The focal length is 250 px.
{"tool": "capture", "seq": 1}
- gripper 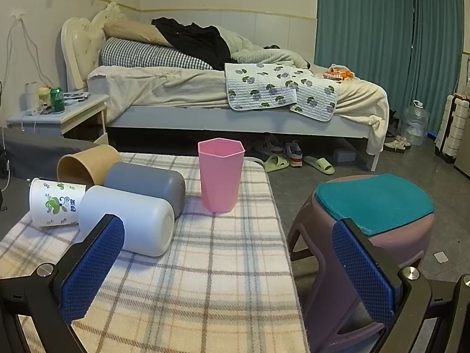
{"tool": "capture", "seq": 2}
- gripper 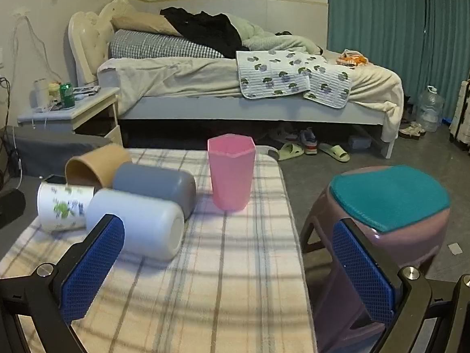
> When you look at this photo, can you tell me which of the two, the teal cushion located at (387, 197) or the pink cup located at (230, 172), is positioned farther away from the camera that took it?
Comparing how far the teal cushion located at (387, 197) and the pink cup located at (230, 172) are from the camera, the farther is the teal cushion.
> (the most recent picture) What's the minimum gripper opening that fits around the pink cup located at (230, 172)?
The width across the pink cup located at (230, 172) works out to 0.057 m.
